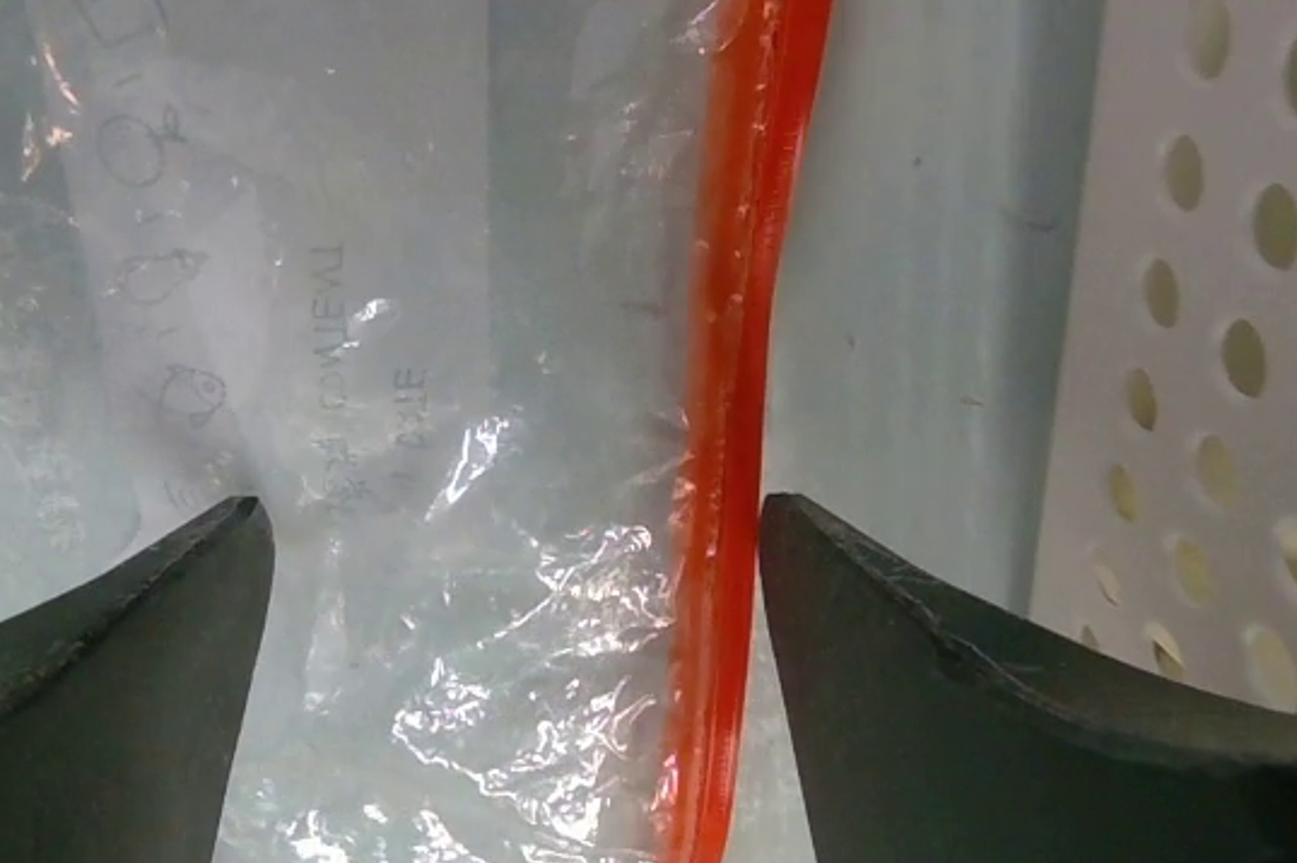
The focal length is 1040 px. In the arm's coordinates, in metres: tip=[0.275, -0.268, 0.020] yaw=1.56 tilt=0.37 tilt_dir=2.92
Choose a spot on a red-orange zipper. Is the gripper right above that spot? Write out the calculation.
Red-orange zipper: at (743, 186)
Where the gripper would land: (505, 487)
Offset right in the image ~ 0.032 m
Offset up in the image ~ 0.046 m
Image right, in the arm's axes = (cos(yaw), sin(yaw)) = (cos(1.56), sin(1.56)) = (0.011, 1.000)
Image up, in the arm's axes = (-sin(yaw), cos(yaw)) = (-1.000, 0.011)
Move = offset right * image right + offset up * image up = 0.032 * (0.011, 1.000) + 0.046 * (-1.000, 0.011) = (-0.046, 0.033) m
Target = tip + move = (0.275, -0.268) + (-0.046, 0.033) = (0.229, -0.235) m
Length of the move = sqrt((-0.046)**2 + 0.033**2) = 0.057 m
Lined up (within 0.02 m)? 0.057 >= 0.02, so no
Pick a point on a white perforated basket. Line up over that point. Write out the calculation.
White perforated basket: at (1290, 478)
Where the gripper would land: (505, 487)
Offset right in the image ~ 0.075 m
Offset up in the image ~ 0.032 m
Image right, in the arm's axes = (cos(yaw), sin(yaw)) = (cos(1.56), sin(1.56)) = (0.011, 1.000)
Image up, in the arm's axes = (-sin(yaw), cos(yaw)) = (-1.000, 0.011)
Move = offset right * image right + offset up * image up = 0.075 * (0.011, 1.000) + 0.032 * (-1.000, 0.011) = (-0.031, 0.075) m
Target = tip + move = (0.275, -0.268) + (-0.031, 0.075) = (0.244, -0.193) m
Length of the move = sqrt((-0.031)**2 + 0.075**2) = 0.081 m
Lined up before moving (within 0.02 m)? 0.081 >= 0.02, so no
